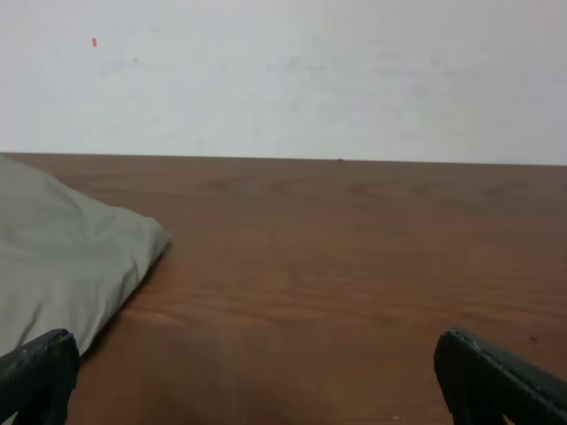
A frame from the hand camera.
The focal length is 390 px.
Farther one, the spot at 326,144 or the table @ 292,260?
The spot at 326,144, it's more distant.
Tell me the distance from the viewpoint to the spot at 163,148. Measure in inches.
Roughly 23.3 in.
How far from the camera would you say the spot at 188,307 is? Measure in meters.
Roughly 0.327 m.
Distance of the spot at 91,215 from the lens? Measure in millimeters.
343 mm from the camera.
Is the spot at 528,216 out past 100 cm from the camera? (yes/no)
no
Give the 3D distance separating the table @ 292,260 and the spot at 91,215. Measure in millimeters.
approx 199 mm
